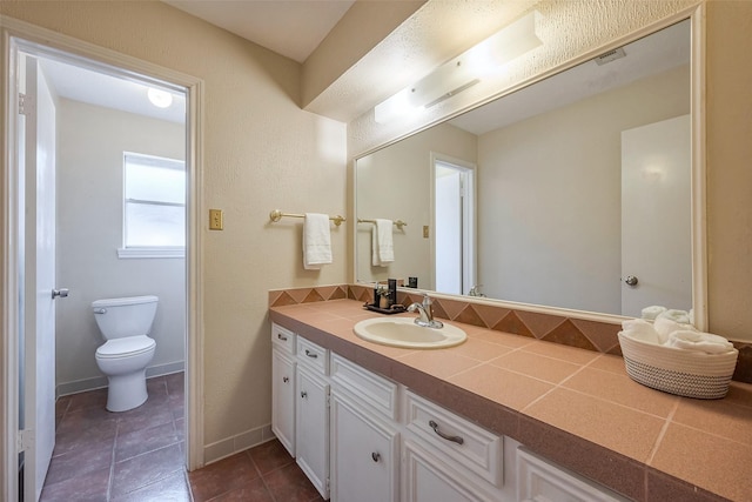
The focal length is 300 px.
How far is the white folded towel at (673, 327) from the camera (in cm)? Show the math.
Opposite edges: (659, 341), (693, 326)
Physical size ≈ 9.2 cm
Size in the image = √((693 - 659)² + (341 - 326)²) = 37 px
Distance = focal length × physical size / size in the image = 300 × 9.2 / 37 = 74.6 cm
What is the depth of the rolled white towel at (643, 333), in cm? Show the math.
Opposite edges: (621, 325), (658, 334)
Physical size ≈ 9.6 cm
Size in the image = √((658 - 621)² + (334 - 325)²) = 38 px
Distance = focal length × physical size / size in the image = 300 × 9.6 / 38 = 75.8 cm
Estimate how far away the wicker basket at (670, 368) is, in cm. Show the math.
Opposite edges: (621, 352), (735, 371)
Physical size ≈ 25.0 cm
Size in the image = √((735 - 621)² + (371 - 352)²) = 116 px
Distance = focal length × physical size / size in the image = 300 × 25.0 / 116 = 64.7 cm
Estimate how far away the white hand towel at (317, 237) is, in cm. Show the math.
Opposite edges: (316, 213), (318, 268)
Physical size ≈ 34.4 cm
Size in the image = √((318 - 316)² + (268 - 213)²) = 55 px
Distance = focal length × physical size / size in the image = 300 × 34.4 / 55 = 187.6 cm
